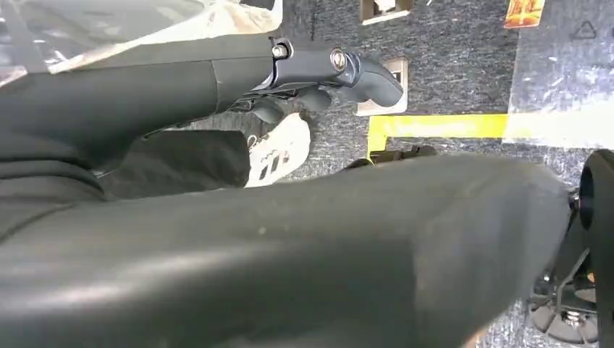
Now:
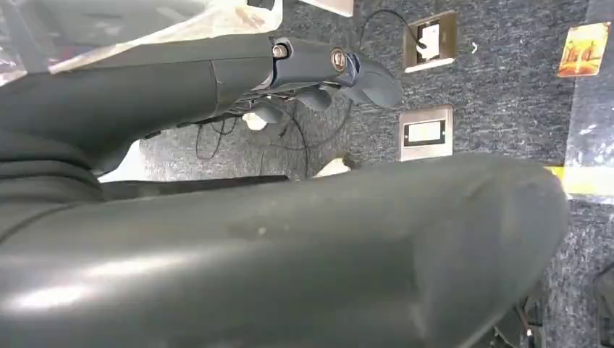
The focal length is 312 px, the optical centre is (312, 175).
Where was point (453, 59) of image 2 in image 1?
[409, 12]
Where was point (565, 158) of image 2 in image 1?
[508, 105]
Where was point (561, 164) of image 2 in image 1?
[505, 112]
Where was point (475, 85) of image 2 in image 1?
[429, 37]
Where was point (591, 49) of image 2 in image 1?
[533, 1]
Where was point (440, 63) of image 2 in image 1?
[396, 15]
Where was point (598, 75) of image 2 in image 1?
[538, 26]
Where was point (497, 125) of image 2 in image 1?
[449, 76]
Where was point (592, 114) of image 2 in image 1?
[532, 63]
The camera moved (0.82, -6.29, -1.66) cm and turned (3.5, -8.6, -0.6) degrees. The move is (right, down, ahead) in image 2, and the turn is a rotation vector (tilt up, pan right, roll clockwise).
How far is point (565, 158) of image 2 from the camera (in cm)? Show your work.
Match in image 1: (508, 105)
Lens distortion: small
With the camera's turn undone = (508, 105) rotated by (-3.5, 8.6, 0.6) degrees = (578, 120)
Parallax in y = 120 − 158 = -38 px
Pixels from centre = 120 − 175 = -55 px
Depth = (focal length × move down − pixels from centre × move ahead) / parallax = (312 × (-6.29) − (-55) × (-1.66)) / (-38) = (-1962.48 − 91.3) / (-38) = -2053.78 / (-38) = 54.0 cm
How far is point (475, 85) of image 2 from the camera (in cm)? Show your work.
Match in image 1: (429, 37)
Lens distortion: small
With the camera's turn undone = (429, 37) rotated by (-3.5, 8.6, 0.6) degrees = (484, 52)
Parallax in y = 52 − 85 = -33 px
Pixels from centre = 52 − 175 = -123 px
Depth = (focal length × move down − pixels from centre × move ahead) / parallax = (312 × (-6.29) − (-123) × (-1.66)) / (-33) = (-1962.48 − 204.18) / (-33) = -2166.66 / (-33) = 65.7 cm
